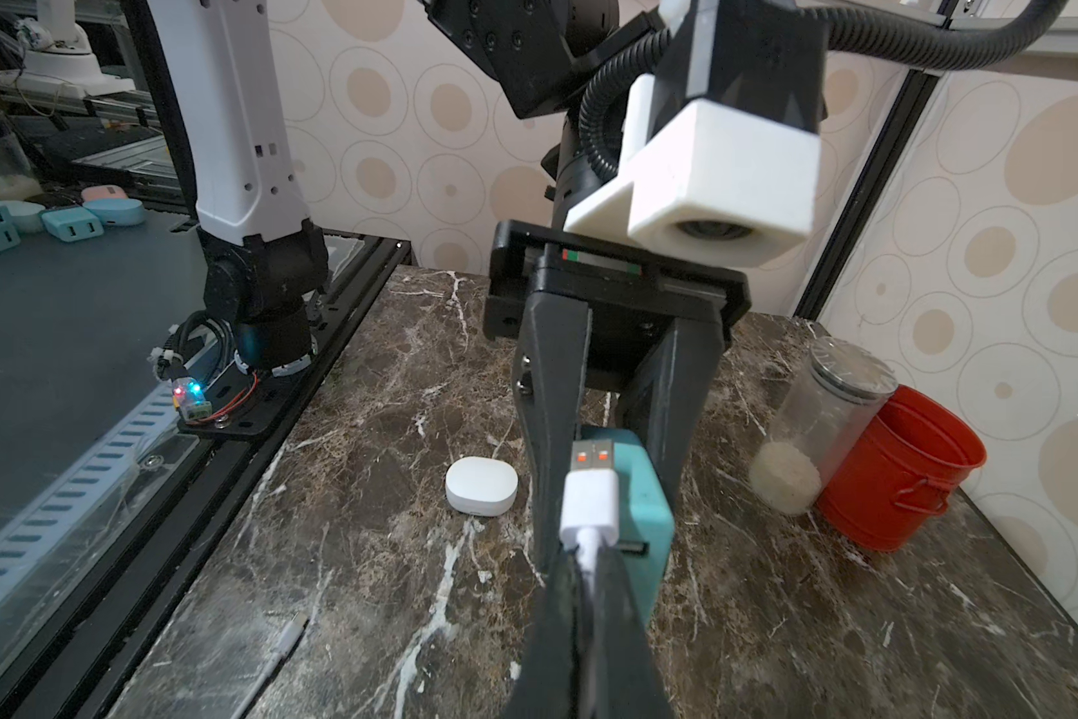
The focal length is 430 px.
Taking its longest dimension, the red bucket measures about 14.4 cm.
End to end, the jar seen at <843, 384> spans about 16.1 cm.
The Euclidean distance from the red bucket seen at <917, 451> to the jar seen at <843, 384> measures 8.4 cm.
Relative to the camera, the jar seen at <843, 384> sits at a depth of 34.1 cm.
The distance from the camera to the red bucket is 35.0 cm.
